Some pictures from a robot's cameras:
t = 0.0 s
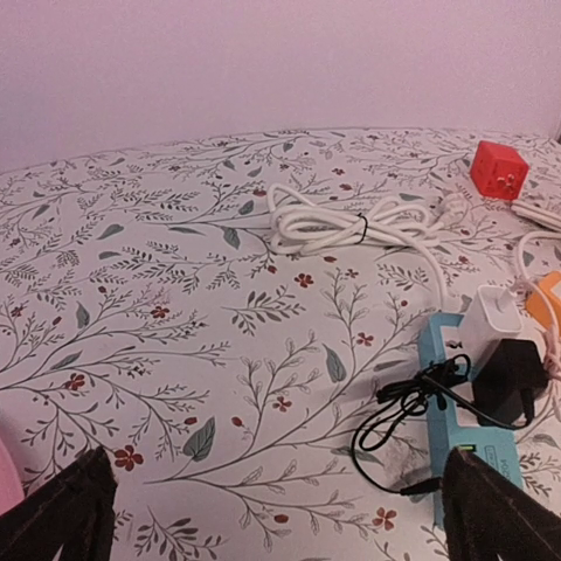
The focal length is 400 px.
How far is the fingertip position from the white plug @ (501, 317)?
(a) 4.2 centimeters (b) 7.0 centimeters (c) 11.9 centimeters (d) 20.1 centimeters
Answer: (d) 20.1 centimeters
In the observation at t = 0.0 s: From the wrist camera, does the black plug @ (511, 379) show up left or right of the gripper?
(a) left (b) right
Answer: (b) right
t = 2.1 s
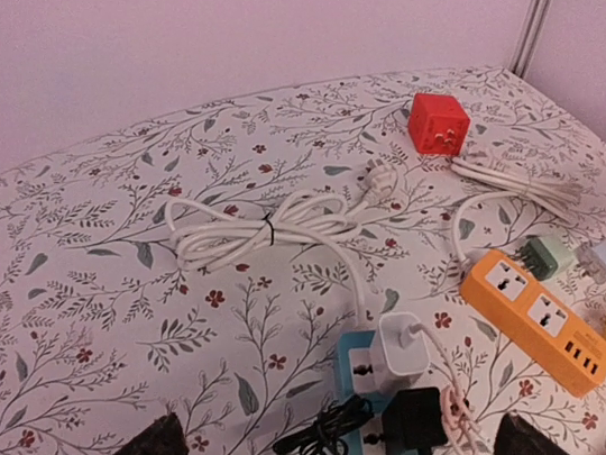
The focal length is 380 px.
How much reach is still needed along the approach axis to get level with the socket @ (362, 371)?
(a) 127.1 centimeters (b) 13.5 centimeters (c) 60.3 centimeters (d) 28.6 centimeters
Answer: (b) 13.5 centimeters
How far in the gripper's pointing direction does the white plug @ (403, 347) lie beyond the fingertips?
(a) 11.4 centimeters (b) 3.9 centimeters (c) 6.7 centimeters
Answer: (a) 11.4 centimeters
